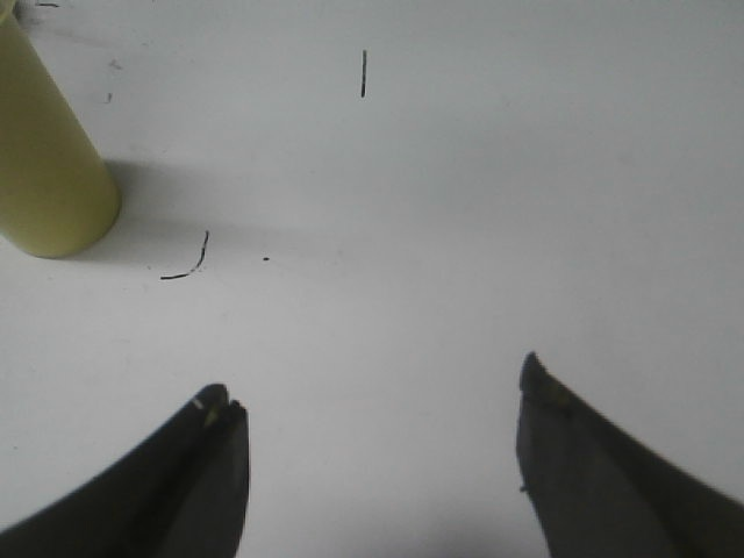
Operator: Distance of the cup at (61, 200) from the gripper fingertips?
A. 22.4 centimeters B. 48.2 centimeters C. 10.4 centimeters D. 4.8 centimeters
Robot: A
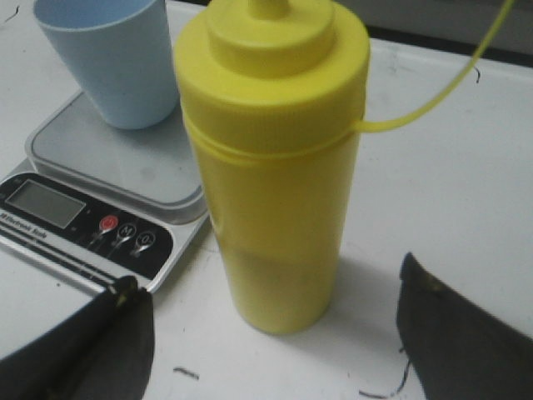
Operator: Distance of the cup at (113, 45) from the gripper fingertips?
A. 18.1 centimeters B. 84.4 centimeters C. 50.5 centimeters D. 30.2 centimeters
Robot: A
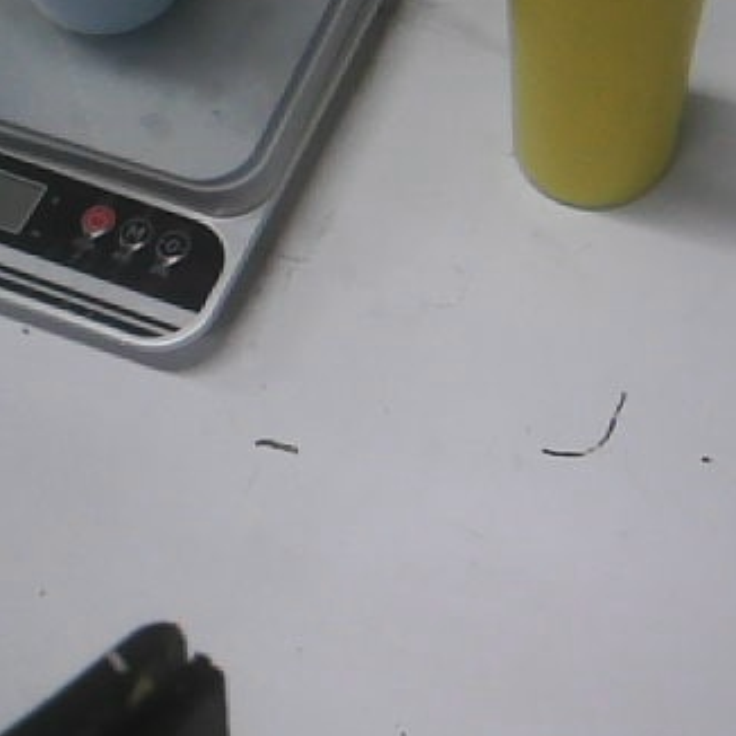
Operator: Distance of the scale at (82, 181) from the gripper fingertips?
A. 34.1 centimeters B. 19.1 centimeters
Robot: A
